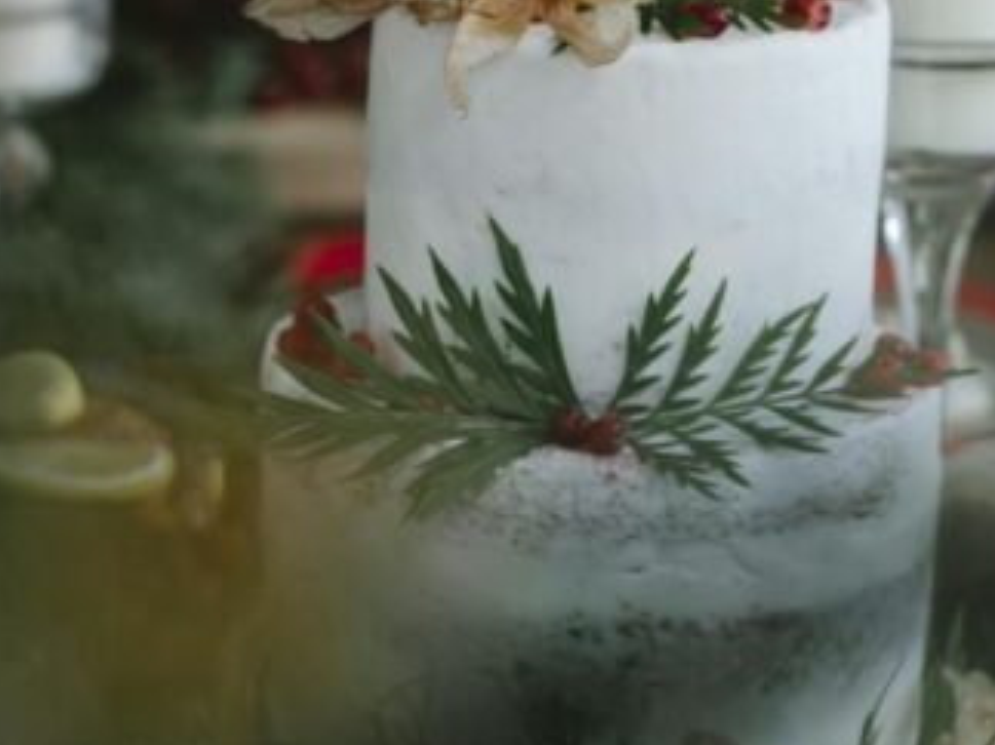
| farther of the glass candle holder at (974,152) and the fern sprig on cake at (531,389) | glass candle holder |
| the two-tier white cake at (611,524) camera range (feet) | 5 |
